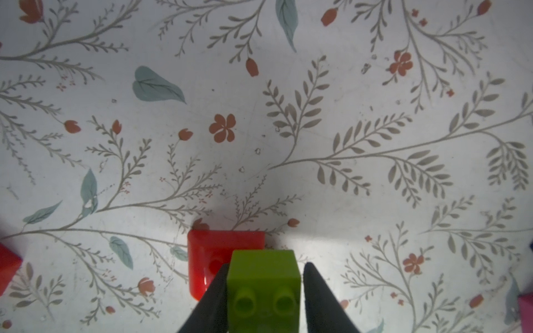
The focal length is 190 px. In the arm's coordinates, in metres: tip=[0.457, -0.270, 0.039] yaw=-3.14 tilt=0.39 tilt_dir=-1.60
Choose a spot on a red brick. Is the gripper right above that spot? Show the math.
Red brick: pixel (210, 254)
Going straight down, the gripper lands at: (266, 271)
Offset right in the image ≈ -0.031 m
Offset up in the image ≈ 0.004 m
Image right, in the arm's axes = (cos(yaw), sin(yaw)) = (cos(-3.14), sin(-3.14)) = (-1.000, -0.002)
Image up, in the arm's axes = (-sin(yaw), cos(yaw)) = (0.002, -1.000)
Move = offset right × image right + offset up × image up = -0.031 × (-1.000, -0.002) + 0.004 × (0.002, -1.000) = (0.031, -0.004) m
Goal = tip + move = (0.457, -0.270) + (0.031, -0.004) = (0.488, -0.274) m
Length of the move = √(0.031² + (-0.004)²) = 0.031 m
Lined up (within 0.02 m)? 0.031 ≥ 0.02, so no
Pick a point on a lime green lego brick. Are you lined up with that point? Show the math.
Lime green lego brick: pixel (263, 288)
Going straight down, the gripper lands at: (266, 271)
Offset right in the image ≈ -0.001 m
Offset up in the image ≈ 0.008 m, after correcting for the viewing angle (in raw pixels, the point is below the landing spot)
Image right, in the arm's axes = (cos(yaw), sin(yaw)) = (cos(-3.14), sin(-3.14)) = (-1.000, -0.002)
Image up, in the arm's axes = (-sin(yaw), cos(yaw)) = (0.002, -1.000)
Move = offset right × image right + offset up × image up = -0.001 × (-1.000, -0.002) + 0.008 × (0.002, -1.000) = (0.001, -0.008) m
Goal = tip + move = (0.457, -0.270) + (0.001, -0.008) = (0.458, -0.278) m
Length of the move = √(0.001² + (-0.008)²) = 0.008 m
Lined up (within 0.02 m)? 0.008 < 0.02, so yes
